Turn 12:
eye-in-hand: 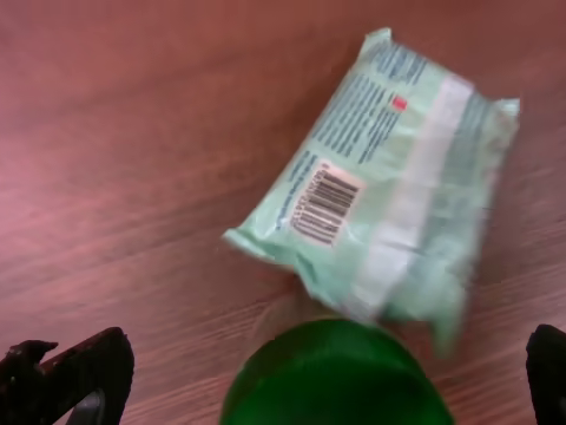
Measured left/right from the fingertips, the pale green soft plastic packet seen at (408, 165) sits 3.1 cm to the right.
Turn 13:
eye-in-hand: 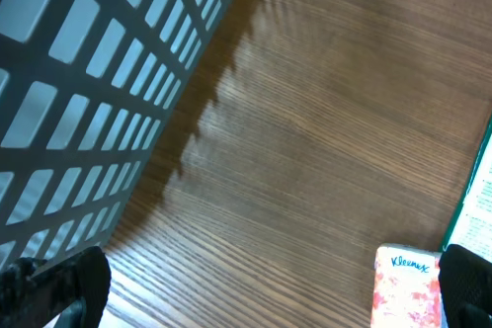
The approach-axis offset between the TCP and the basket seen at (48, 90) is 6.2 cm.
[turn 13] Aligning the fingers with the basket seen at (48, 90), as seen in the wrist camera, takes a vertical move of 3.6 cm up.
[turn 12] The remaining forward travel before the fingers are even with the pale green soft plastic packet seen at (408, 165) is 7.3 cm.
